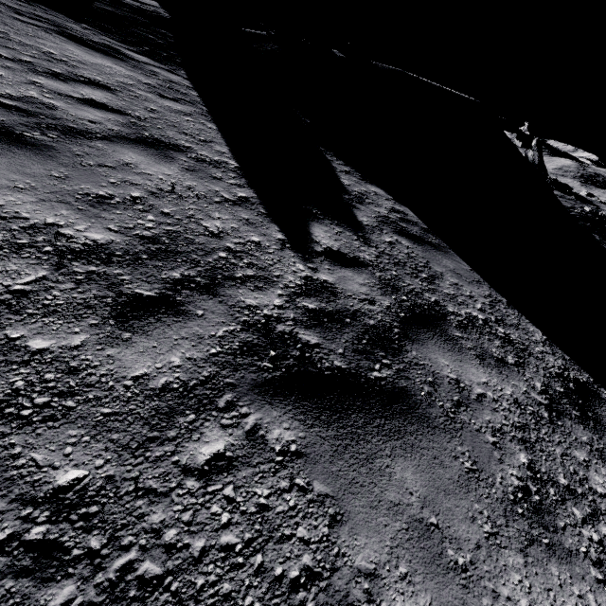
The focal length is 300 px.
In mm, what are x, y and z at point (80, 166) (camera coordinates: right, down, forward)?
(-2222, -1364, 3020)

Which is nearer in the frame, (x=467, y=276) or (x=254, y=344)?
(x=254, y=344)

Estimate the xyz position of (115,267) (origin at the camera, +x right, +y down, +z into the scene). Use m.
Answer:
(-1.36, -0.26, 2.20)

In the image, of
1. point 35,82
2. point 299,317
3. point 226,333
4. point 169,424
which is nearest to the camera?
point 169,424

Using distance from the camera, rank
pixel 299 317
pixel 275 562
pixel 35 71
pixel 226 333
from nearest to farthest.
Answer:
pixel 275 562 < pixel 226 333 < pixel 299 317 < pixel 35 71

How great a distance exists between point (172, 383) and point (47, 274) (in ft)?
3.68

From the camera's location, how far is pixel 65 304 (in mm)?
1820

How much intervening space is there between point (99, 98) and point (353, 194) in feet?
14.4

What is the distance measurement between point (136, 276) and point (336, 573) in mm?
2144

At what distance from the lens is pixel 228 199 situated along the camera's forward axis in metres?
3.72

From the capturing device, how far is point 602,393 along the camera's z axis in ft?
12.5

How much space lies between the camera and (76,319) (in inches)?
69.8

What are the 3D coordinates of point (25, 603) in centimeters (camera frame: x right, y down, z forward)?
(-90, 97, 98)

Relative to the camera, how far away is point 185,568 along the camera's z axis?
1185 mm

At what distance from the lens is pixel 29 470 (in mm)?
1219

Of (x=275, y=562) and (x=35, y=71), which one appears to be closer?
(x=275, y=562)

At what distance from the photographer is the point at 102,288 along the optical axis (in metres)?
2.02

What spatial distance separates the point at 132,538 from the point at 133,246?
1.99 metres

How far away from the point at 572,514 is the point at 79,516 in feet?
9.93

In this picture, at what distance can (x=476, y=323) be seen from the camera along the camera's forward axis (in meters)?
3.87

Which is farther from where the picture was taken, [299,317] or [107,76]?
[107,76]

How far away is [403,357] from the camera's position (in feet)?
8.99

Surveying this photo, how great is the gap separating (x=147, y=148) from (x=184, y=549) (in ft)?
14.2
